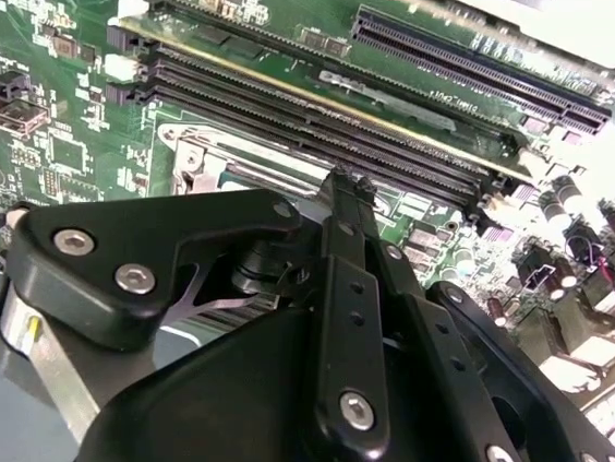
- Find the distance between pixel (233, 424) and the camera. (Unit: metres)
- 0.061m, roughly.
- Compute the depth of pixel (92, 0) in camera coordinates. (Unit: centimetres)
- Depth: 15.3cm.
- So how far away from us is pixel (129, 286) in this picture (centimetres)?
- Approximately 7.0cm.
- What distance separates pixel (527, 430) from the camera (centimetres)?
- Around 9.0cm.
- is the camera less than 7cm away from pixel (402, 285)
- No
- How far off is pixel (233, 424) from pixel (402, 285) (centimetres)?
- I'd say 6.1cm.
